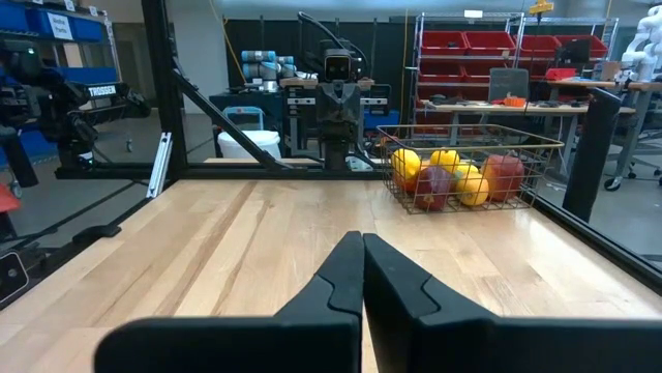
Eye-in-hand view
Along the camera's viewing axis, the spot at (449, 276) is 41.2 centimetres out.
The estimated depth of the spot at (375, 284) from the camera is 8.2 centimetres.
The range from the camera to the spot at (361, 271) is 7.6 centimetres.
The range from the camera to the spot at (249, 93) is 266.0 centimetres.
